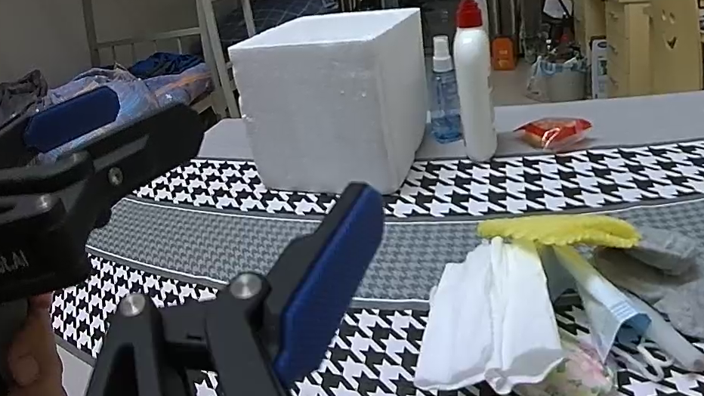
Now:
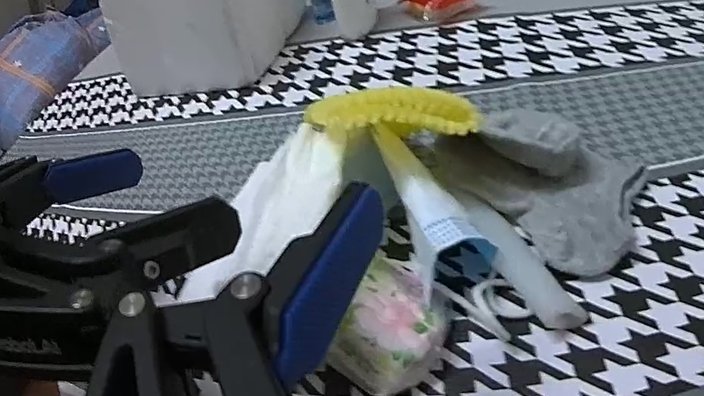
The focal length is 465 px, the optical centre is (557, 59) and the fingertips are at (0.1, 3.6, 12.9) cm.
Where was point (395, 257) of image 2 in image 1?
[569, 332]
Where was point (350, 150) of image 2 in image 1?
[541, 257]
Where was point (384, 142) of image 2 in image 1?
[565, 251]
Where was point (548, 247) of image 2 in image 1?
[681, 320]
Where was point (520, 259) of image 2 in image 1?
[664, 328]
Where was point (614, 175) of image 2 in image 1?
out of view
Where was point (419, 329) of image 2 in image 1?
[604, 374]
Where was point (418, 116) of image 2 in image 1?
[602, 235]
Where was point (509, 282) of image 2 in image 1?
[656, 344]
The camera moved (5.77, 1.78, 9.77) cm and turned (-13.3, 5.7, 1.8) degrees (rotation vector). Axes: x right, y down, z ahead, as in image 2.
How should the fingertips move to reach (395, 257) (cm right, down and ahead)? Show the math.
Match in image 1: (569, 332)
Lens distortion: too large to triangulate
Estimated depth ≈ 19.2 cm
Right of the camera ≈ -7.5 cm
Down from the camera ≈ 9.2 cm
From the fingertips = (right, down, depth) - fingertips = (-7.5, 9.2, 19.2) - (0.1, 3.6, 12.9) = (-7.6, 5.6, 6.3) cm
Between the fingers? no
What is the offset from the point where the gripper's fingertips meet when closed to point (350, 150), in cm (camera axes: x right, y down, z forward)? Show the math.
Match in image 1: (541, 257)
Lens distortion: too large to triangulate
Estimated depth ≈ 18.8 cm
Right of the camera ≈ -9.1 cm
Down from the camera ≈ 4.0 cm
From the fingertips = (right, down, depth) - fingertips = (-9.1, 4.0, 18.8) - (0.1, 3.6, 12.9) = (-9.2, 0.4, 5.9) cm
Between the fingers? no
